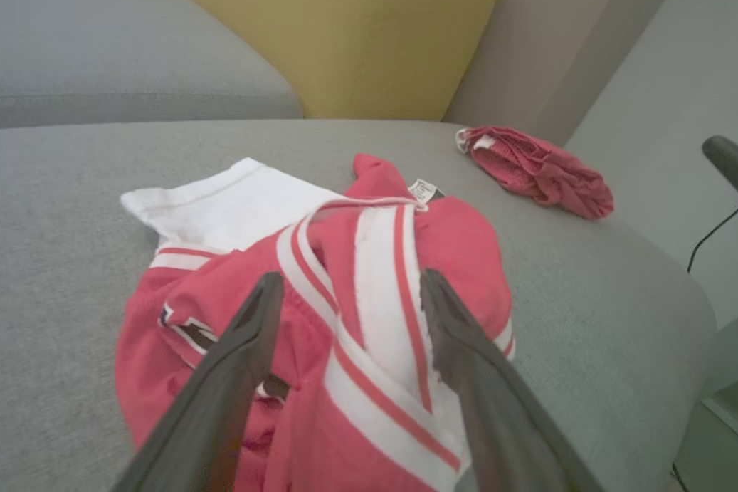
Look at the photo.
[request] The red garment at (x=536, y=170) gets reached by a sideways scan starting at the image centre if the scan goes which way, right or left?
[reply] right
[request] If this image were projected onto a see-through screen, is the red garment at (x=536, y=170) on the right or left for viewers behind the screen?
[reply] left
